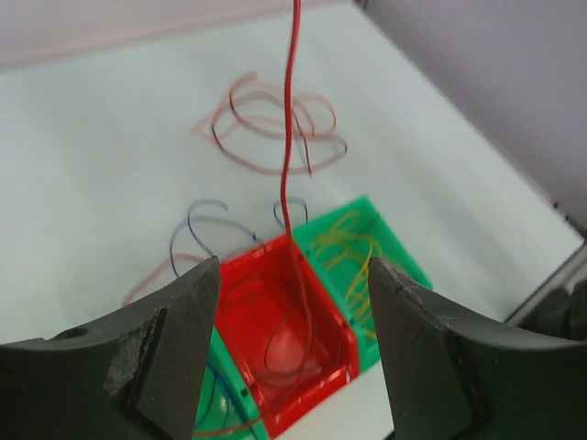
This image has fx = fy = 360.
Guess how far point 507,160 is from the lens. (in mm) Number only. 700
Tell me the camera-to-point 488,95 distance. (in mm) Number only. 732
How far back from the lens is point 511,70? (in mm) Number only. 678
